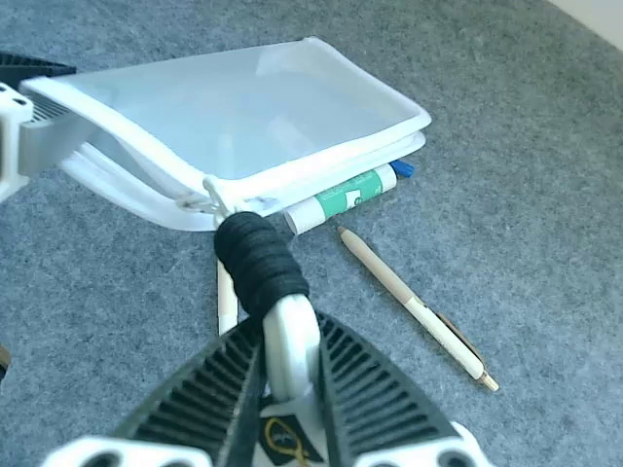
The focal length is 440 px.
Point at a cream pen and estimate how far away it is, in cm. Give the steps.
Pixel: (414, 306)
Edges: (342, 226), (498, 388)
Size in pixels = sqrt((498 - 342)**2 + (388 - 226)**2) = 225 px
Real size ~ 14.8 cm
Depth = focal length * real size / size in pixels = 440 * 14.8 / 225 = 28.9 cm
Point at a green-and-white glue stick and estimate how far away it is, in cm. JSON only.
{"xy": [349, 199], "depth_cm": 30.4}
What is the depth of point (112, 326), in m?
0.27
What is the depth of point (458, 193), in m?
0.34
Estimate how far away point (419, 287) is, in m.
0.31
